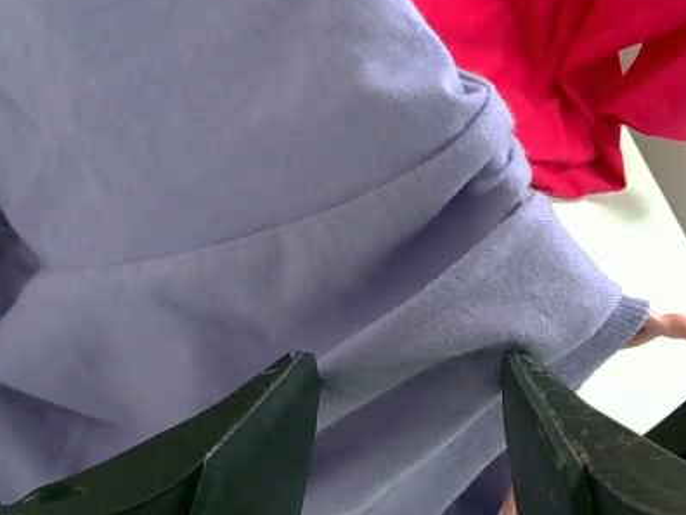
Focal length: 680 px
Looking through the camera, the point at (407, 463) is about 0.152 m away.
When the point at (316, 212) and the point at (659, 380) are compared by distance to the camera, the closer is the point at (316, 212).
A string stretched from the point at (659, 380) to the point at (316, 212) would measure 0.504 m.
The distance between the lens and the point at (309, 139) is 0.140 m.
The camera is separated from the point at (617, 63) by 0.597 m.
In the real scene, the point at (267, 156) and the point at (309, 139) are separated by 0.011 m, point to point.
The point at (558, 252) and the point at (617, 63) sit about 0.534 m from each other.
